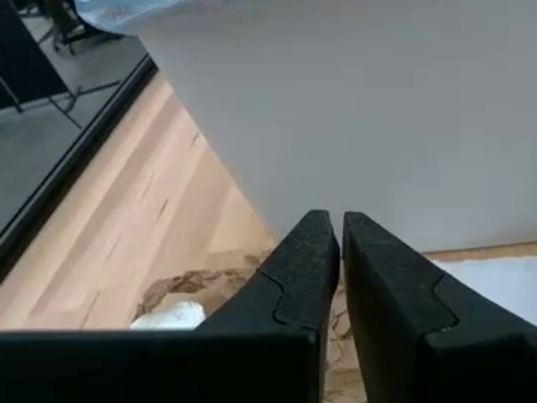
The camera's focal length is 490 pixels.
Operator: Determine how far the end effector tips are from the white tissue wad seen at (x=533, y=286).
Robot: About 14.5 cm straight-line.
